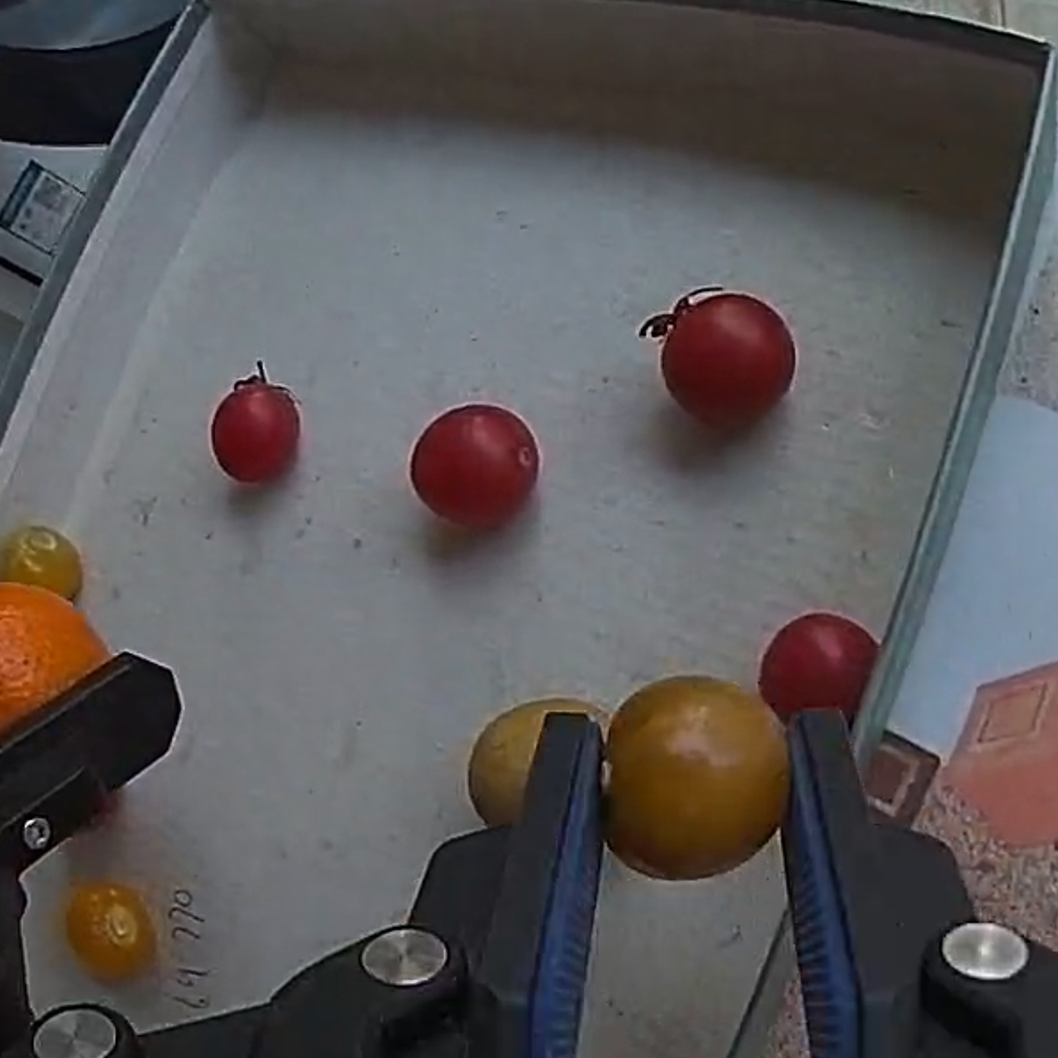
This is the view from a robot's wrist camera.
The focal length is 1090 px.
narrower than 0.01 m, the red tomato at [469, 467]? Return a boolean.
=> False
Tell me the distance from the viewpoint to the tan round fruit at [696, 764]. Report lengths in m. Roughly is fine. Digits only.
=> 0.10
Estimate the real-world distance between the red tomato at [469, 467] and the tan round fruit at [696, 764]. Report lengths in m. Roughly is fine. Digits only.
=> 0.10
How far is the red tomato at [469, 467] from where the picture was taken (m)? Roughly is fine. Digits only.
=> 0.19
